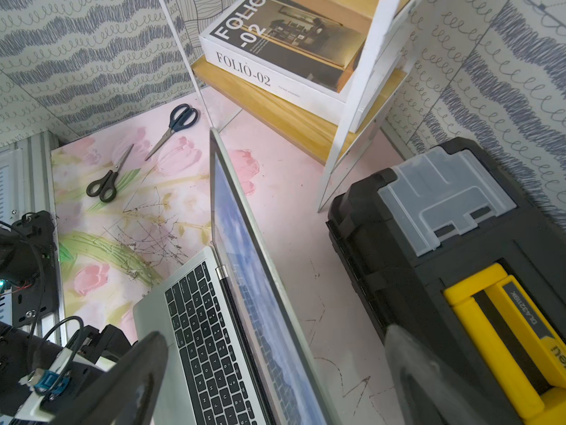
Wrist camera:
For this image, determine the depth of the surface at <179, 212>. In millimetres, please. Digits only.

473

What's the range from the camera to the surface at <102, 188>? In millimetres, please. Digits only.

486

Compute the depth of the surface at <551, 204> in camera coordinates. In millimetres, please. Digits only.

334

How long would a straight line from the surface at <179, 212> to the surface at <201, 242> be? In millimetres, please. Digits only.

79

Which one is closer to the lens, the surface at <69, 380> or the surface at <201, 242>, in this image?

surface at <69, 380>

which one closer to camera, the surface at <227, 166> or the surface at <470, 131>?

surface at <227, 166>

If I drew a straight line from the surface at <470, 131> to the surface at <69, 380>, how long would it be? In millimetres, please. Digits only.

567

